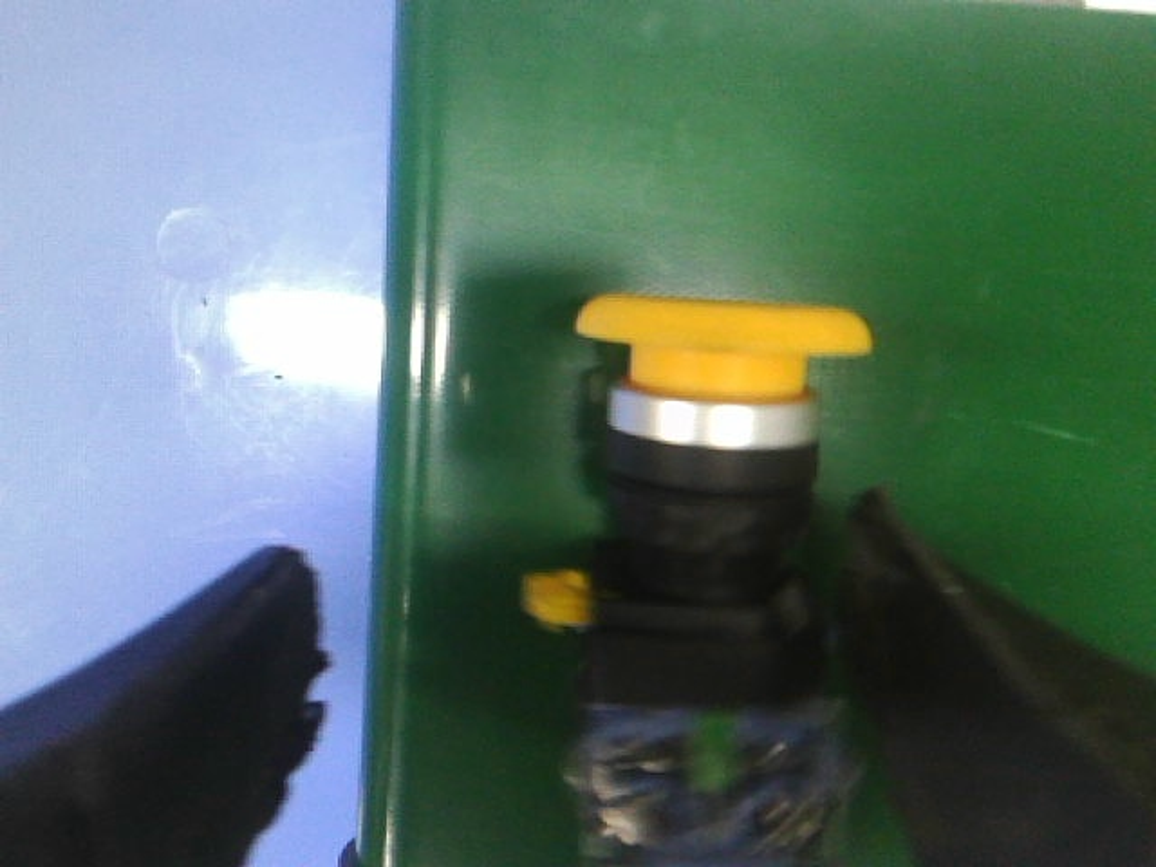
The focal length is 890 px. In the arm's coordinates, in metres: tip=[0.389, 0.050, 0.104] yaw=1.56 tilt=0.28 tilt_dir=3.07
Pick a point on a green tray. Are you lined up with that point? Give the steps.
Green tray: at (936, 170)
Going straight down, the gripper lands at: (576, 650)
Offset right in the image ≈ 0.053 m
Offset up in the image ≈ 0.068 m
Image right, in the arm's axes = (cos(yaw), sin(yaw)) = (cos(1.56), sin(1.56)) = (0.011, 1.000)
Image up, in the arm's axes = (-sin(yaw), cos(yaw)) = (-1.000, 0.011)
Move = offset right · image right + offset up · image up = 0.053 · (0.011, 1.000) + 0.068 · (-1.000, 0.011) = (-0.067, 0.054) m
New position = tip + move = (0.389, 0.050) + (-0.067, 0.054) = (0.322, 0.104) m
Length of the move = √((-0.067)² + 0.054²) = 0.086 m
Lined up (within 0.02 m)? 0.086 ≥ 0.02, so no
